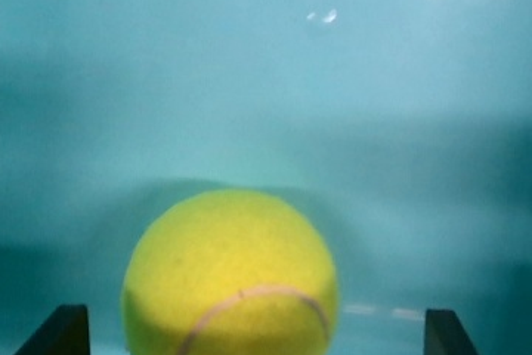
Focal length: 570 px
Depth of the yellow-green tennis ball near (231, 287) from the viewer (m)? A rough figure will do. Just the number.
0.16
